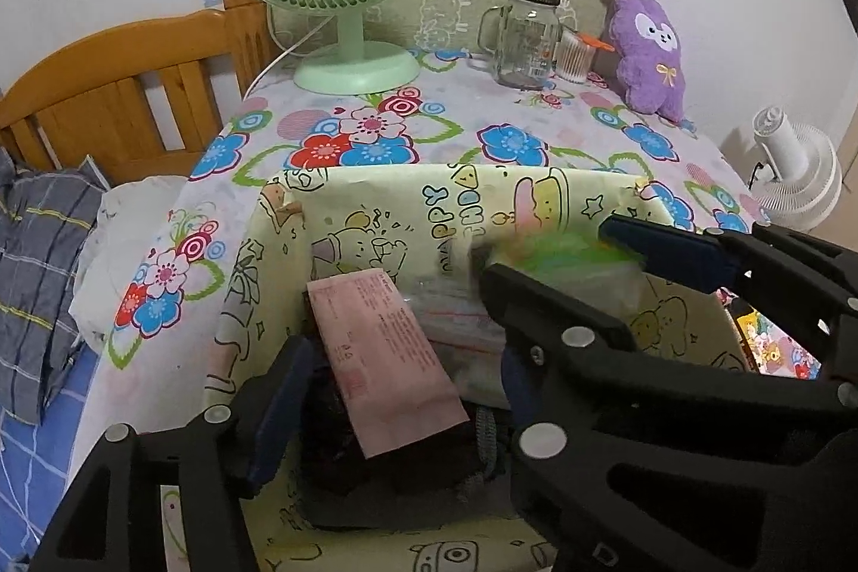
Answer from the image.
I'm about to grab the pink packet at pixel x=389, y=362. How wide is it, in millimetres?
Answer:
39 mm
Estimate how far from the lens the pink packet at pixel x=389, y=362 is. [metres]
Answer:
0.135 m
